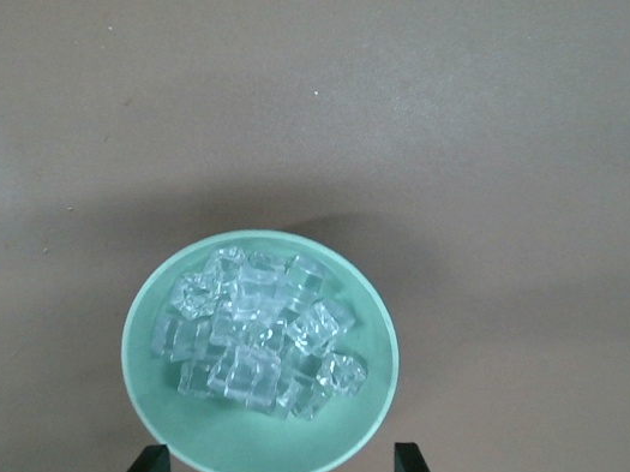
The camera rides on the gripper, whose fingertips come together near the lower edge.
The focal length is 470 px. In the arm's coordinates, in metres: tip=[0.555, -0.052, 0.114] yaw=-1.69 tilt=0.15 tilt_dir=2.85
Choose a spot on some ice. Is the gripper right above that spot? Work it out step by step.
Ice: at (342, 375)
Going straight down, the gripper lands at: (294, 356)
Error right in the picture ~ 0.027 m
Error up in the picture ~ -0.012 m
Picture right, in the arm's axes = (cos(yaw), sin(yaw)) = (cos(-1.69), sin(-1.69)) = (-0.119, -0.993)
Picture up, in the arm's axes = (-sin(yaw), cos(yaw)) = (0.993, -0.119)
Move = error right * picture right + error up * picture up = 0.027 * (-0.119, -0.993) + (-0.012) * (0.993, -0.119) = (-0.015, -0.025) m
Target = tip + move = (0.555, -0.052) + (-0.015, -0.025) = (0.540, -0.077) m
Length of the move = sqrt((-0.015)**2 + (-0.025)**2) = 0.029 m
Lined up (within 0.02 m)? 0.029 >= 0.02, so no
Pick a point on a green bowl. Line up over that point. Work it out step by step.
Green bowl: at (233, 443)
Going straight down, the gripper lands at: (294, 356)
Error right in the picture ~ -0.035 m
Error up in the picture ~ -0.050 m
Picture right, in the arm's axes = (cos(yaw), sin(yaw)) = (cos(-1.69), sin(-1.69)) = (-0.119, -0.993)
Picture up, in the arm's axes = (-sin(yaw), cos(yaw)) = (0.993, -0.119)
Move = error right * picture right + error up * picture up = -0.035 * (-0.119, -0.993) + (-0.050) * (0.993, -0.119) = (-0.045, 0.041) m
Target = tip + move = (0.555, -0.052) + (-0.045, 0.041) = (0.510, -0.011) m
Length of the move = sqrt((-0.045)**2 + 0.041**2) = 0.061 m
Lined up before moving (within 0.02 m)? 0.061 >= 0.02, so no
